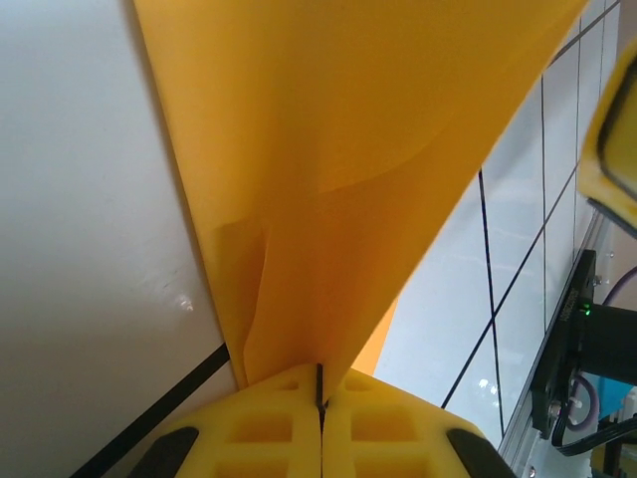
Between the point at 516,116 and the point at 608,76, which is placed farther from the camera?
the point at 608,76

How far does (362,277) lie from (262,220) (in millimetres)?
25

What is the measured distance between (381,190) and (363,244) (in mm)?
12

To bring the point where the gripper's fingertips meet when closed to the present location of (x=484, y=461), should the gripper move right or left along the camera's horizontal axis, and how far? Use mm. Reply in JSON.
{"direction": "right", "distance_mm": 23}

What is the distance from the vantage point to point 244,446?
60 millimetres

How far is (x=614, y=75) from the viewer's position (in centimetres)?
5.2

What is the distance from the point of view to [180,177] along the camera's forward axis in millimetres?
67

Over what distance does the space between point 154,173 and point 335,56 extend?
4.3cm

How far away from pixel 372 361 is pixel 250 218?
0.219ft

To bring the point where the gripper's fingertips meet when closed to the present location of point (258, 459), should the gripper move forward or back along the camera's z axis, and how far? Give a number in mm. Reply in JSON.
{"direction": "back", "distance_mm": 35}

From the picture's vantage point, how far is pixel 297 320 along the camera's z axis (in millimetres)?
88

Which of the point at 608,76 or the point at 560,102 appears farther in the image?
the point at 608,76

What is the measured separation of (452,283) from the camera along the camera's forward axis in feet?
0.524

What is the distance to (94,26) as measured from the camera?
2.17 inches

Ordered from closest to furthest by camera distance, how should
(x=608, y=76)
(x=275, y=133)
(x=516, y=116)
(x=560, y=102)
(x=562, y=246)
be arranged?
(x=275, y=133)
(x=516, y=116)
(x=560, y=102)
(x=562, y=246)
(x=608, y=76)

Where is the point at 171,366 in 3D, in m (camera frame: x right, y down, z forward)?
(-0.026, 0.023, 0.071)

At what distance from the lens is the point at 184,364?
73 mm

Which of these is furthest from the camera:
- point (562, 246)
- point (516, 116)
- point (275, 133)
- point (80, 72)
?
point (562, 246)

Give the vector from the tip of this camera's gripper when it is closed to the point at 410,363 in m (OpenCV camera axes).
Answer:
(0.032, 0.010, 0.047)

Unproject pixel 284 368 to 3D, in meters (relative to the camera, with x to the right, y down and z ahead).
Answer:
(-0.007, 0.029, 0.089)

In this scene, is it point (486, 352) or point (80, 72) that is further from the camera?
point (486, 352)

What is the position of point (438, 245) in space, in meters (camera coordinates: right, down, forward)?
(0.045, 0.002, 0.146)

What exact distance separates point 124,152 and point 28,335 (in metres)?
0.029

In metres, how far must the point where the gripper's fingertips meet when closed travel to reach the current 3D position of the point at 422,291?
0.062

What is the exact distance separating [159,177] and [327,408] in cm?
4.9

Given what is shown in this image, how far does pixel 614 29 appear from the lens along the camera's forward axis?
383 mm

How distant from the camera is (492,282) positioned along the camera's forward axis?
0.197 m
